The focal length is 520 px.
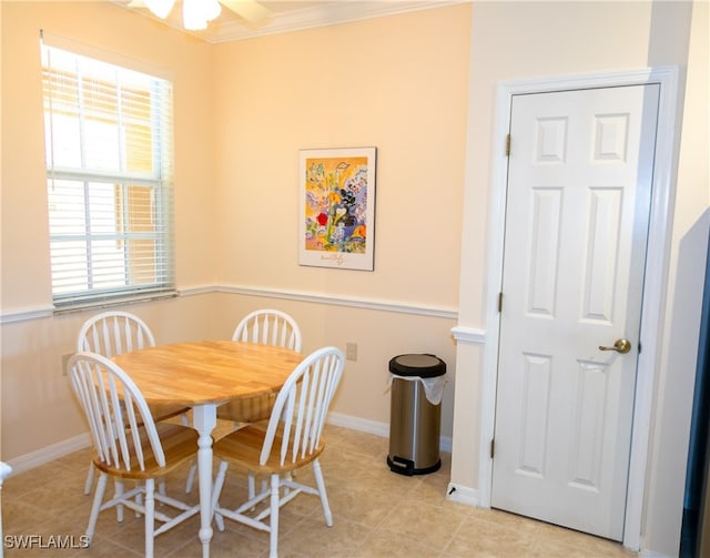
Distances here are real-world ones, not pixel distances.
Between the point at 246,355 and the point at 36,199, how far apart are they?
1.51 m

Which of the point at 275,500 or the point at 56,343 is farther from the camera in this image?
the point at 56,343

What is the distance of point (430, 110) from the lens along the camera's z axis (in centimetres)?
329

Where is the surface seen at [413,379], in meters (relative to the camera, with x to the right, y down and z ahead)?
(0.34, 0.58, 3.03)

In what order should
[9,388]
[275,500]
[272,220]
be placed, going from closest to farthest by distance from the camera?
[275,500] → [9,388] → [272,220]

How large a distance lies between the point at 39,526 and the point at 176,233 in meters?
2.11

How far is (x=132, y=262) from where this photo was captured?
366 centimetres

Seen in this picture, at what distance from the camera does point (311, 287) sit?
152 inches

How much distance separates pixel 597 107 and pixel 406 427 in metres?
1.96

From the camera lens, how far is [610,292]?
7.88ft

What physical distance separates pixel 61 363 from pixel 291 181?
1928 mm

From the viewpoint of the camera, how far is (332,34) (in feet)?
11.7

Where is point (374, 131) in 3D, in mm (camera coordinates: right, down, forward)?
(130, -985, 3492)

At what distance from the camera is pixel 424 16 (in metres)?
3.25

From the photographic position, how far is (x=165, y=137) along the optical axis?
3814 millimetres

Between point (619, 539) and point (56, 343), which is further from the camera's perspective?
point (56, 343)

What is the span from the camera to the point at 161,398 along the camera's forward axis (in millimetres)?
2105

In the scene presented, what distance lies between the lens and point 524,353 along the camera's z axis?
261 cm

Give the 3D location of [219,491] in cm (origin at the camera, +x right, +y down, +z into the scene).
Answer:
(-64, 100, 245)

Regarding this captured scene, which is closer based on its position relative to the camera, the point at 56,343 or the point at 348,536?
the point at 348,536

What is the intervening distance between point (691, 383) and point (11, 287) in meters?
3.40

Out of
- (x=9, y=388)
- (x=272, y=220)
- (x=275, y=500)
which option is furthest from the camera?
(x=272, y=220)

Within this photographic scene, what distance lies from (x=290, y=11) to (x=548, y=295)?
2600 mm
